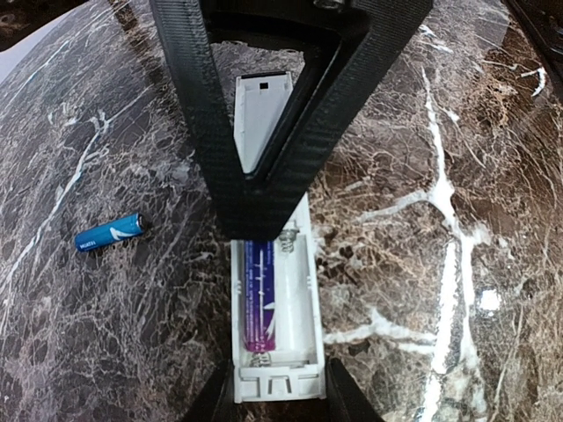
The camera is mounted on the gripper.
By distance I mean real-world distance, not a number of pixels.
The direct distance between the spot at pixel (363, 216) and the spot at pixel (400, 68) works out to 11.5 centimeters.
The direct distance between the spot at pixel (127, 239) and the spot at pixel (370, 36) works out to 13.9 centimeters.
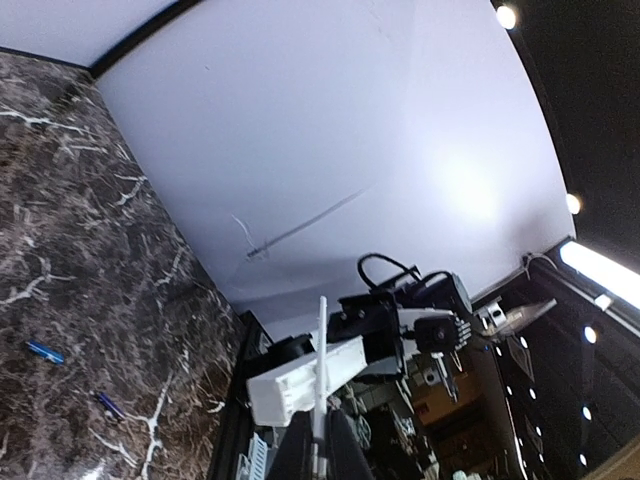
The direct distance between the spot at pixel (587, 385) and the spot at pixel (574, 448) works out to 104.5 centimeters.
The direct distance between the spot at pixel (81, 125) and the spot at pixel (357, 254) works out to 66.6 centimeters.
